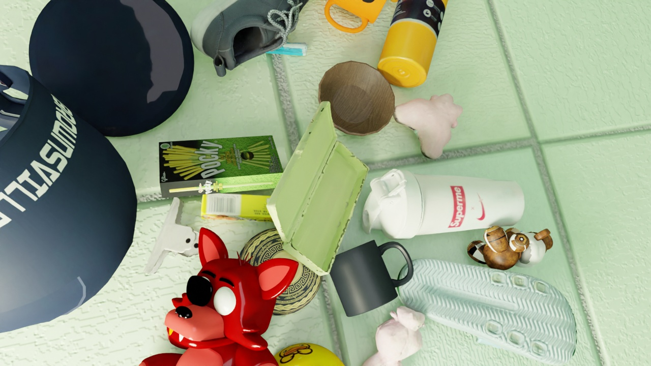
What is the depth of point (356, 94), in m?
0.672
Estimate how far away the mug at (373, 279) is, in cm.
60.3
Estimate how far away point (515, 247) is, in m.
0.631
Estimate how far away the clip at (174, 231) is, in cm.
58.8
